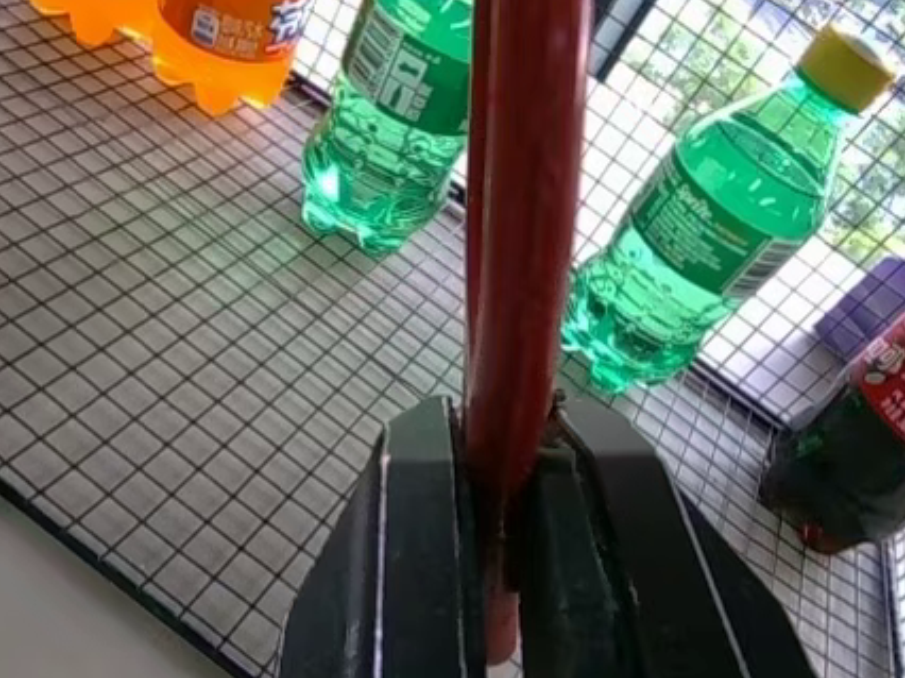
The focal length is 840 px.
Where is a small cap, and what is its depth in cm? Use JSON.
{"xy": [838, 60], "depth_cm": 27.8}
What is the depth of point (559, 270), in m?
0.066
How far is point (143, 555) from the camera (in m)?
0.220
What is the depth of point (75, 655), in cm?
19.3
